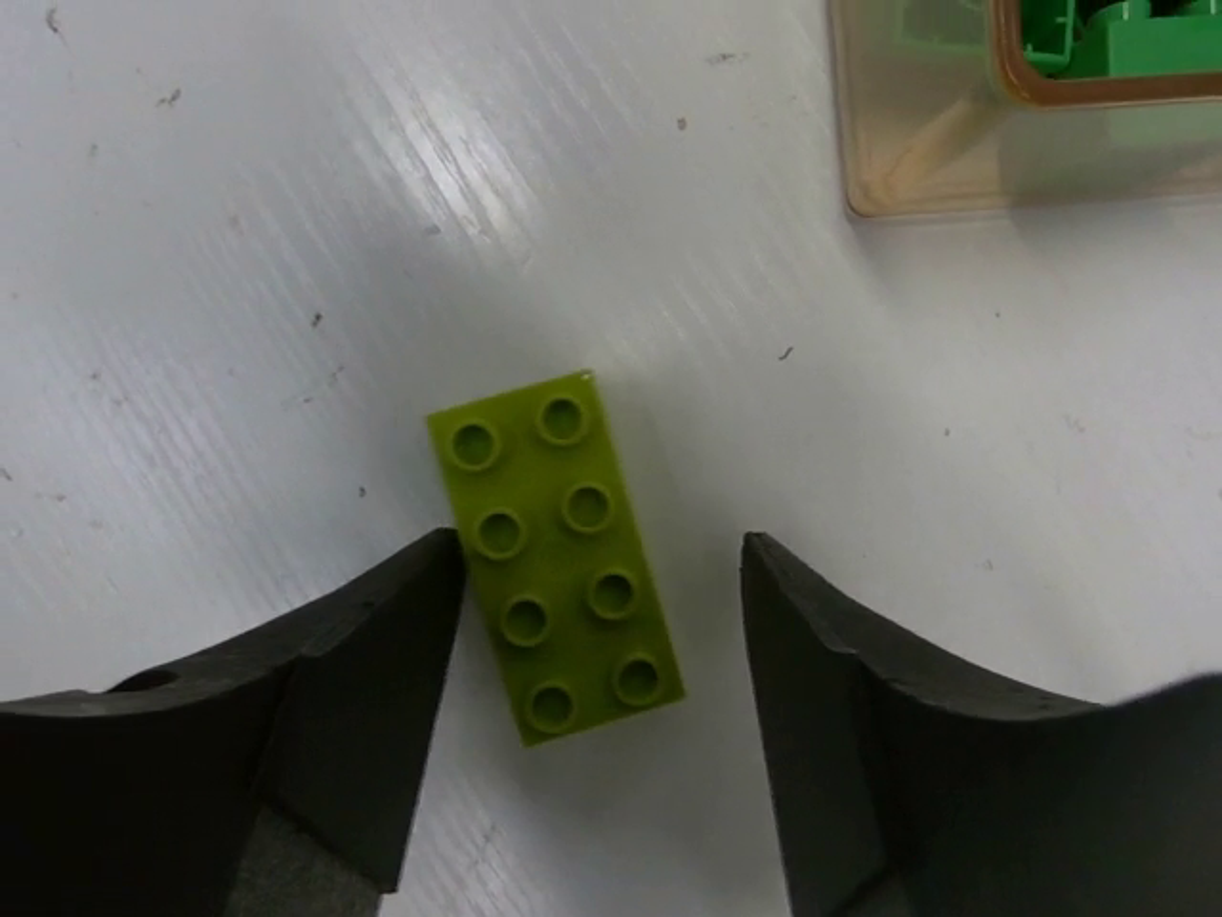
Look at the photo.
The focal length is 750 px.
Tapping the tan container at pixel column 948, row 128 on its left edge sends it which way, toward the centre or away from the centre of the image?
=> away from the centre
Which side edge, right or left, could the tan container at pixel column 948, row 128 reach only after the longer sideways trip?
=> left
